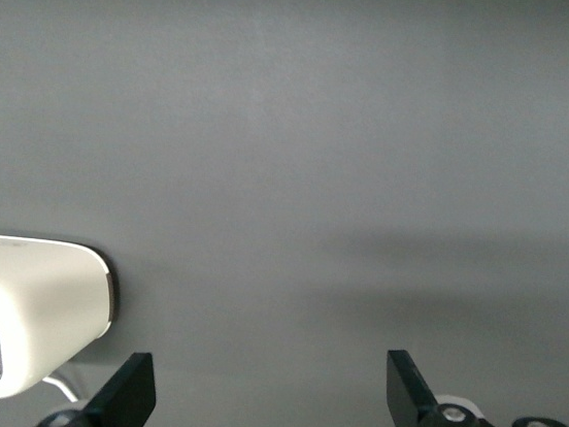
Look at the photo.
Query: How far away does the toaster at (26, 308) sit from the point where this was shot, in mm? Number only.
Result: 394
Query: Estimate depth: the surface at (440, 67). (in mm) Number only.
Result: 439
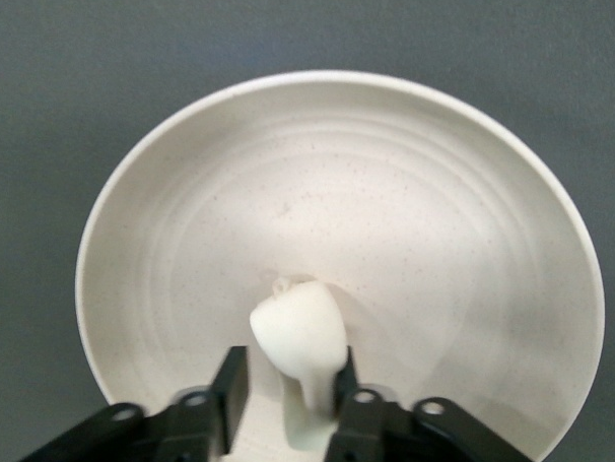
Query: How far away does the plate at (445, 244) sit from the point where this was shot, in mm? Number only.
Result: 157
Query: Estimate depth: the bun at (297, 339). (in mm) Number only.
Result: 142
